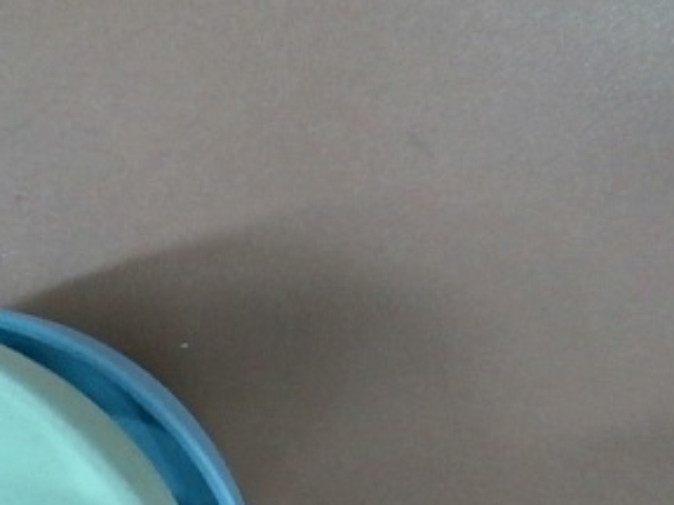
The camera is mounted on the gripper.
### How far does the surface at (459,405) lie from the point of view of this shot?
21.8cm

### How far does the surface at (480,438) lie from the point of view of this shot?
21.9cm

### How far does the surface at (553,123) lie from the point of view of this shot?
21.2cm

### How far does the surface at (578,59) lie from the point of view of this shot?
21.1cm

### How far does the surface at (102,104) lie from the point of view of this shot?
21.7cm

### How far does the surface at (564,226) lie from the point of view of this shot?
21.4cm

